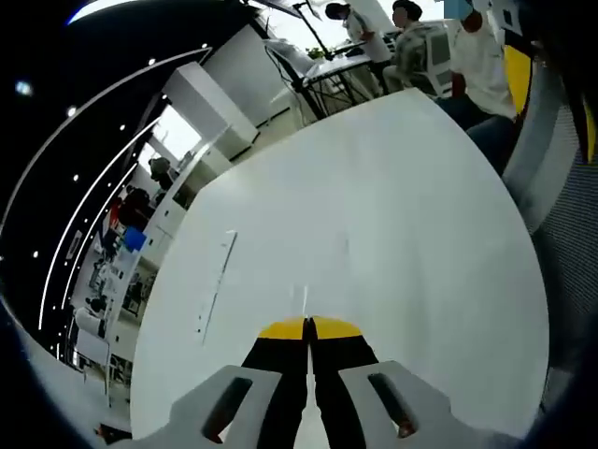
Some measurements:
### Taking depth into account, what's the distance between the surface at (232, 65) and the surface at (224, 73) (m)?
~0.25 m

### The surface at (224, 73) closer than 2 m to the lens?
Nope

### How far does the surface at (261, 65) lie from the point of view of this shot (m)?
~2.81 m

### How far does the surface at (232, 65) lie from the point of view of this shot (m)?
~2.72 m

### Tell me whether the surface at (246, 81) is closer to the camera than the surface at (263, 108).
Yep

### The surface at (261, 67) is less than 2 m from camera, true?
Nope

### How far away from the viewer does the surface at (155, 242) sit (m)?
~1.67 m

